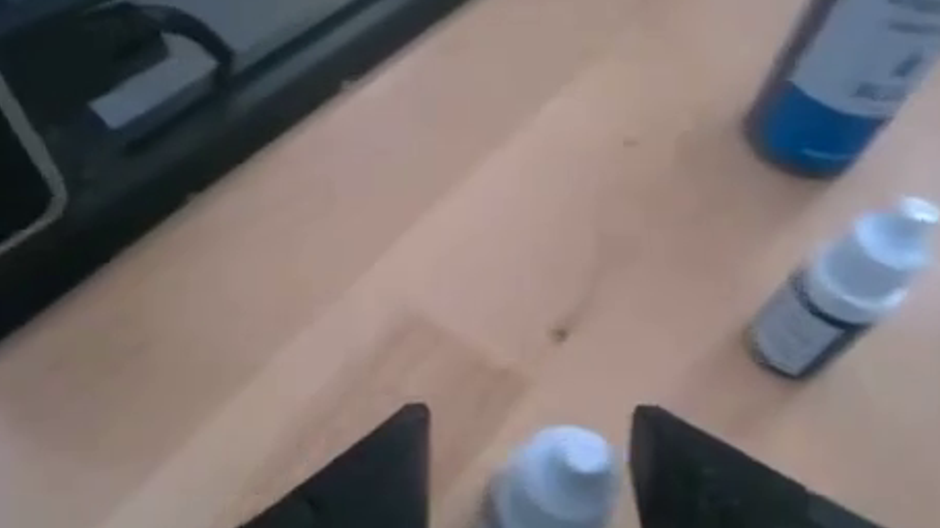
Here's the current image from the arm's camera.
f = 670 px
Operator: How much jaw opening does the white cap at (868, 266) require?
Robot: That'd be about 0.6 in.
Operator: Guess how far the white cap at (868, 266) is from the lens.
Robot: Roughly 4.8 in from the viewpoint.
